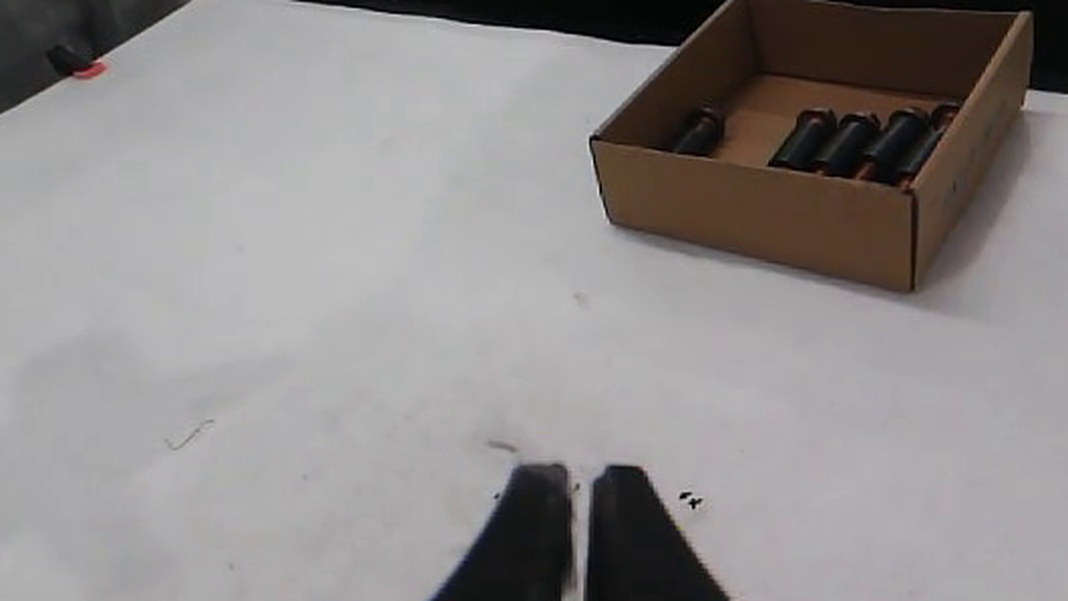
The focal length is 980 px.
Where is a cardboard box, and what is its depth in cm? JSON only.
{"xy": [771, 59], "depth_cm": 55.9}
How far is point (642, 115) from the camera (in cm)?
48.6
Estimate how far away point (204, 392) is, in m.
0.435
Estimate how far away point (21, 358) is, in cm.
48.0
